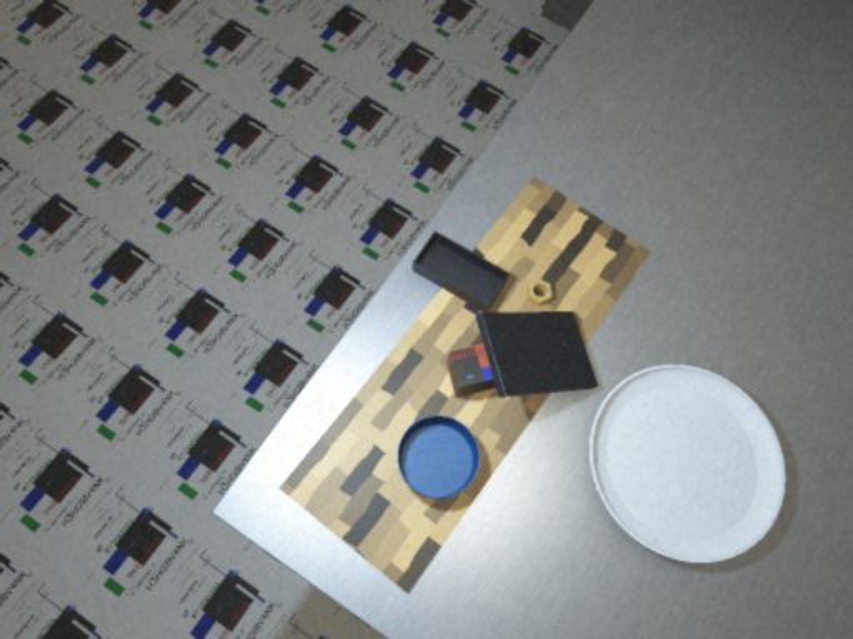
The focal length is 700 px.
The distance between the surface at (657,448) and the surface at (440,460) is 11.6 inches.
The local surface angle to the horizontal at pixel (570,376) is 29°.
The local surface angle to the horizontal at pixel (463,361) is 1°.
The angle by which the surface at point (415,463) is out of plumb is 90°.
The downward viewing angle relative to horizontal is 69°.
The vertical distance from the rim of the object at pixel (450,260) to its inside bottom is 1.1 inches.
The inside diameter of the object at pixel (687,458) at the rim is 10.0 inches.
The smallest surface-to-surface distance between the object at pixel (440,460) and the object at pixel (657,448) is 5.8 inches.
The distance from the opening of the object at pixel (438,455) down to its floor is 1.2 inches.
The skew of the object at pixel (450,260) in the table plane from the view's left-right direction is 32°.
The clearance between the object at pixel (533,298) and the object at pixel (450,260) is 1.2 inches.
